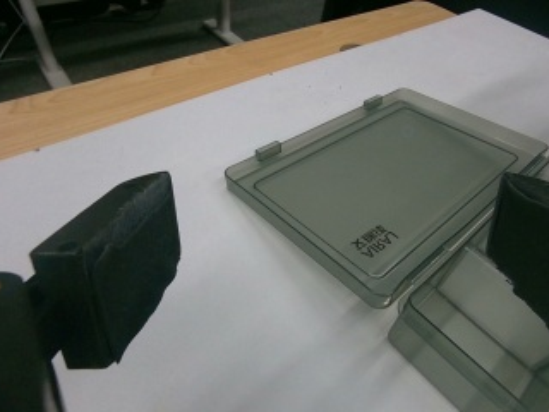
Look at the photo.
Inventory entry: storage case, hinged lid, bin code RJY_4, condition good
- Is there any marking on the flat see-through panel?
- Yes, it has dark lettering near one corner that appears upside down.
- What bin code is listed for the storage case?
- Bin code RJY_4
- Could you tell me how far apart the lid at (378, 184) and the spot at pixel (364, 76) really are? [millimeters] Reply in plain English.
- The 3D distance between the lid at (378, 184) and the spot at pixel (364, 76) comes to 159 mm.
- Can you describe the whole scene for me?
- An open, see-through grey-green plastic box rests on a white surface, with its lid folded out flat. Two dark gripper fingers reach in from the left and right sides. Behind the white surface there is a strip of light wood, and beyond that a dark floor with pale furniture legs.
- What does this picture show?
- It shows an open translucent plastic case on a white surface, seen between the black fingers of a gripper.
